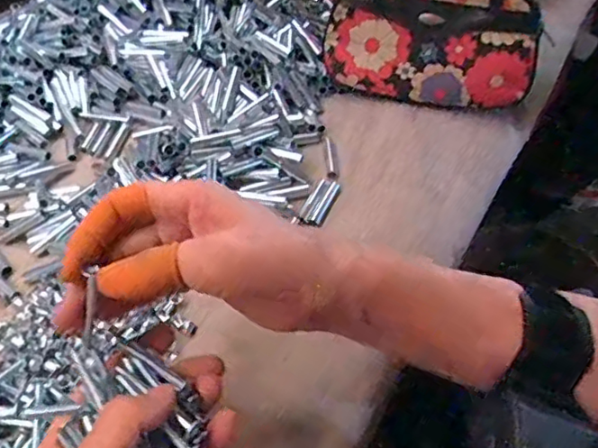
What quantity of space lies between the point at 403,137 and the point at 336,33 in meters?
0.117

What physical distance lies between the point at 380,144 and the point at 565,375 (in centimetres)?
26.7

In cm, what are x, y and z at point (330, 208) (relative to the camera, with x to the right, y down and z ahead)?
(2.5, -1.4, 48.9)

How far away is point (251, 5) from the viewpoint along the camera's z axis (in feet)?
1.964

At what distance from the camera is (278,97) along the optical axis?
54.8 cm

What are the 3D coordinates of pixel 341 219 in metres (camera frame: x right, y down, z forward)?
(0.034, -0.004, 0.482)

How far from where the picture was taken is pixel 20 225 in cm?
47.9

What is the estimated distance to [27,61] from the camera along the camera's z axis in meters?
0.572

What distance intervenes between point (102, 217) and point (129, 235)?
0.020 meters

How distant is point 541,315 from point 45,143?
17.34 inches

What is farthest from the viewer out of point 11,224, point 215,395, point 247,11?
point 247,11

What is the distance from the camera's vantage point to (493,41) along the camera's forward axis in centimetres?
50.5

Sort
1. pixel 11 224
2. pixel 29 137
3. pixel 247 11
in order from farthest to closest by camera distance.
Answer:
pixel 247 11 > pixel 29 137 > pixel 11 224

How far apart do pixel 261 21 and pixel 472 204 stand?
28.1cm

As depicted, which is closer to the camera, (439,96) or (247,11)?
(439,96)

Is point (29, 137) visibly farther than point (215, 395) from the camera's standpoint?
Yes

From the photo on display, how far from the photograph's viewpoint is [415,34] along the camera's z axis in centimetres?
52.4

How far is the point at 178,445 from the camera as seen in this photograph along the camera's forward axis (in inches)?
11.39

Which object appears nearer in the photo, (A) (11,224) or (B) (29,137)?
(A) (11,224)

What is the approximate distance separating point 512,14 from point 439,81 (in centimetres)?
7.9

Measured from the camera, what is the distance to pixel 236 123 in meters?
0.507

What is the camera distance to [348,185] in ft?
1.647

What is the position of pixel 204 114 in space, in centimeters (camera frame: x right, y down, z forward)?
(-8.6, -9.9, 52.3)
